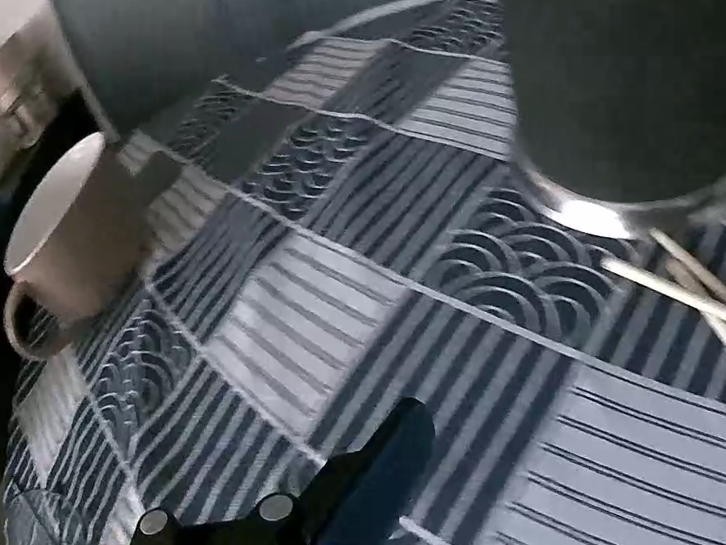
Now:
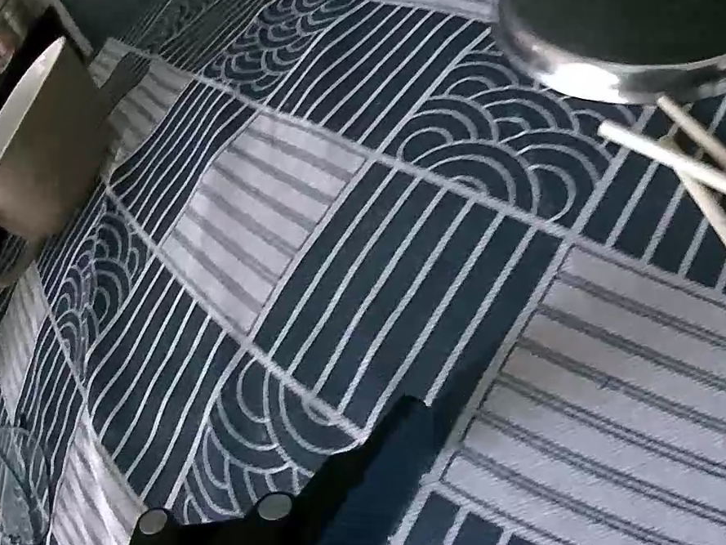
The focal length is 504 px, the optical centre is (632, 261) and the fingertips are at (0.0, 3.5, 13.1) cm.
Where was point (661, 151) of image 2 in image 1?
[657, 280]
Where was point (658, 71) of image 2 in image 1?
[652, 208]
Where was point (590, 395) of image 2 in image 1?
[605, 489]
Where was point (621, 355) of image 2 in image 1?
[630, 456]
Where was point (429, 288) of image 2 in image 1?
[465, 401]
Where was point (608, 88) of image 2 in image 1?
[610, 224]
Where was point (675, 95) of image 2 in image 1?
[667, 227]
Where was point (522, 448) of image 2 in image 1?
[550, 533]
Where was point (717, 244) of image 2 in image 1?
[708, 358]
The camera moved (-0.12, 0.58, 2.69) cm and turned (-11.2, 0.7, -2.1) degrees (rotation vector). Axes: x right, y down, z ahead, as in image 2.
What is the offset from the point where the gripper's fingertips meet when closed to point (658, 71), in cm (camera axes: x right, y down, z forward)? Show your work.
In image 1: (652, 208)
Lens distortion: too large to triangulate
Depth ≈ 15.7 cm
Right of the camera ≈ 0.8 cm
Down from the camera ≈ -6.2 cm
From the fingertips = (right, down, depth) - fingertips = (0.8, -6.2, 15.7) - (0.0, 3.5, 13.1) = (0.8, -9.7, 2.6) cm
Between the fingers? no
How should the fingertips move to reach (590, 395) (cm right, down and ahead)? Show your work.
In image 1: (605, 489)
Lens distortion: too large to triangulate
Depth ≈ 12.0 cm
Right of the camera = (x - centre x) · depth / focal length = (590 - 632) · 12.0 / 504 = -1.0 cm
Down from the camera = (y - centre y) · depth / focal length = (395 - 261) · 12.0 / 504 = 3.2 cm
From the fingertips = (right, down, depth) - fingertips = (-1.0, 3.2, 12.0) - (0.0, 3.5, 13.1) = (-1.0, -0.3, -1.1) cm
Between the fingers? yes
